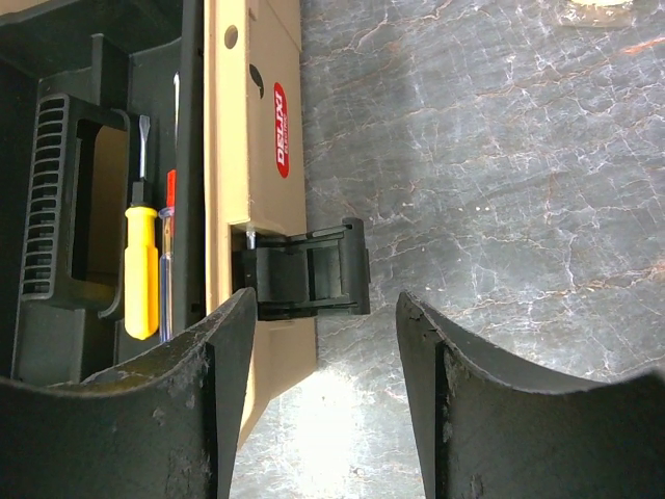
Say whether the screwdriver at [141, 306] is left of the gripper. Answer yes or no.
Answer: yes
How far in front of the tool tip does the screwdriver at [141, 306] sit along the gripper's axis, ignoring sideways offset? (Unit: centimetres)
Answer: 5.2 cm
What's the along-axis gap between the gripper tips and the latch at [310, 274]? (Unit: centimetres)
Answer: 5.8 cm
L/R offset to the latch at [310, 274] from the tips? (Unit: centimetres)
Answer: 0.9 cm left
